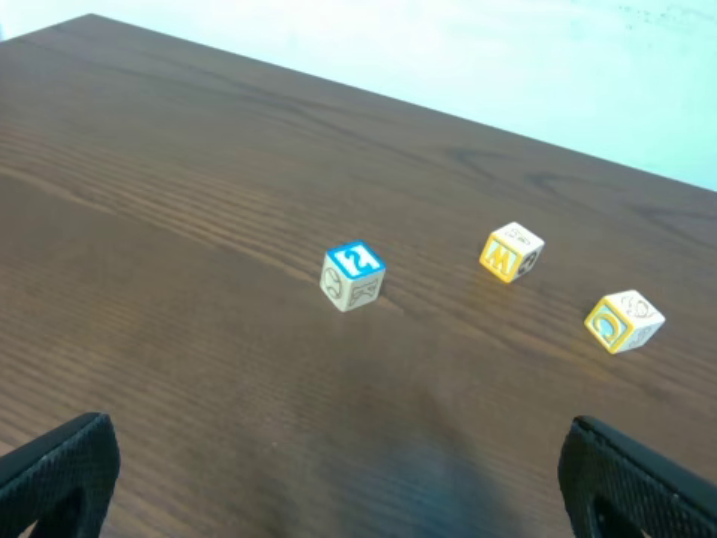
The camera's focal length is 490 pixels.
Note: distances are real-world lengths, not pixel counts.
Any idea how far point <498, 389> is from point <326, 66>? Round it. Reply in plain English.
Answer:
That's roughly 48 cm.
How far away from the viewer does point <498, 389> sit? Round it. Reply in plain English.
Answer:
30 cm.
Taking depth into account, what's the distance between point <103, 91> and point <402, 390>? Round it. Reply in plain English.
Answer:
About 42 cm, straight-line.
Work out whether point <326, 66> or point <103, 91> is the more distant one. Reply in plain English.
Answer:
Point <326, 66> is the farther one.
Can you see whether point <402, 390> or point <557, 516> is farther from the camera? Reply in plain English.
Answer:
I'd go with point <402, 390>.
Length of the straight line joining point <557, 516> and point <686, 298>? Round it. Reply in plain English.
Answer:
approx 25 cm
